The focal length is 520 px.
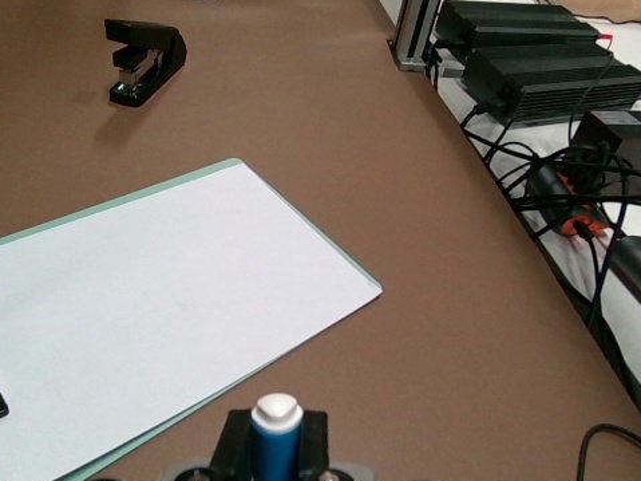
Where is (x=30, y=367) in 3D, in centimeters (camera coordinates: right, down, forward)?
(-19.5, 8.6, 34.0)

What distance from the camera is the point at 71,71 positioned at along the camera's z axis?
0.630 meters

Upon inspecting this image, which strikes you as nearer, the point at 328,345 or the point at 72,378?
the point at 72,378

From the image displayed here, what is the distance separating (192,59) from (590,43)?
614 millimetres

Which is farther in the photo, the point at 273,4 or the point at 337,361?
the point at 273,4

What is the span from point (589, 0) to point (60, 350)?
1210 mm

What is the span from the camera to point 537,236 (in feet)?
1.778

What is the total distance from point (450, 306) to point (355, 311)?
3.37 inches

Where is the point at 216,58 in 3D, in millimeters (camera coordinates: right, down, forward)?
(-142, -248, 710)

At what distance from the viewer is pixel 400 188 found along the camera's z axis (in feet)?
1.830

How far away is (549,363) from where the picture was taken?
414 mm

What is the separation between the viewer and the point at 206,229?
18.24 inches

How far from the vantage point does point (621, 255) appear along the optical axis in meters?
0.514

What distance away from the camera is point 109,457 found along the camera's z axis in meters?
0.309

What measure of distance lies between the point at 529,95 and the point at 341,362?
47.5 centimetres

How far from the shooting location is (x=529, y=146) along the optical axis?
0.680 metres

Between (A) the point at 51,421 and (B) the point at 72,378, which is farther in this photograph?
(B) the point at 72,378

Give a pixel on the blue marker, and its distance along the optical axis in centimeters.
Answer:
[276,476], 14.2 centimeters
